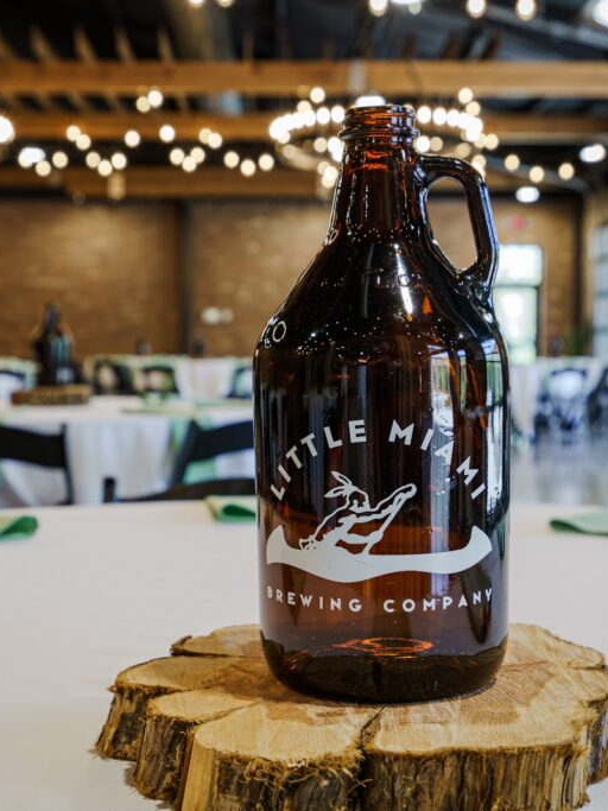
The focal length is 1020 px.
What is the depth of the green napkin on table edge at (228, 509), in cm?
134.0
